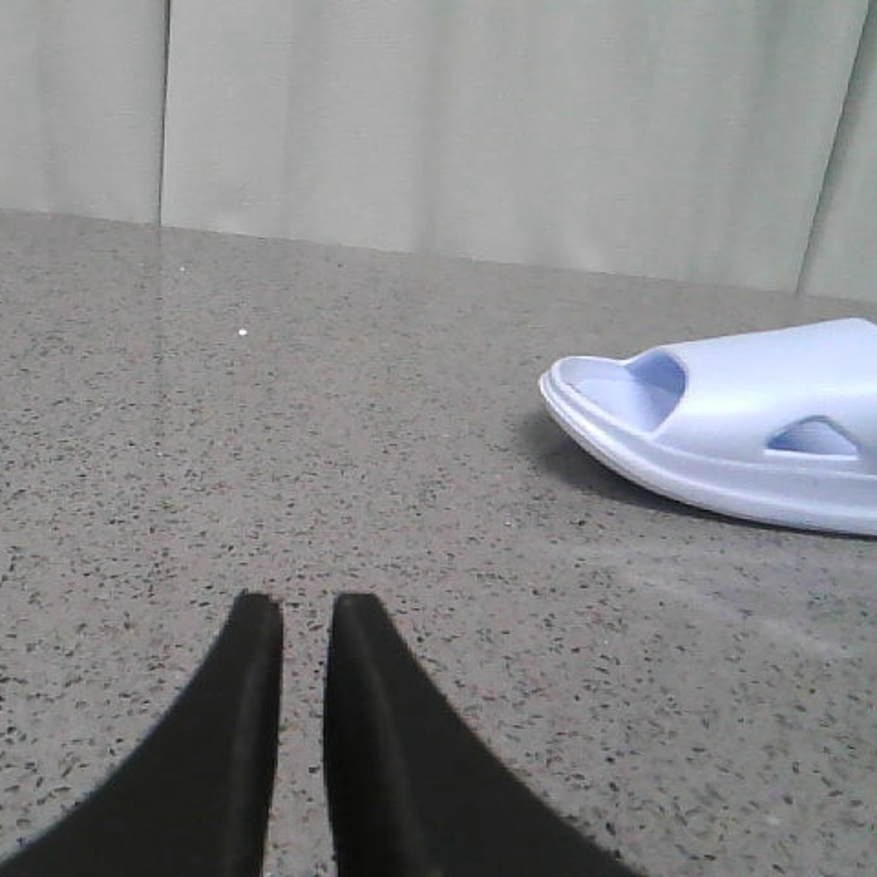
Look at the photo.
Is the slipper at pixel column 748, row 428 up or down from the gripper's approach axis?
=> Down.
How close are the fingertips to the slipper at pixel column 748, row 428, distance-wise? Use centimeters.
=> Approximately 24.9 cm.
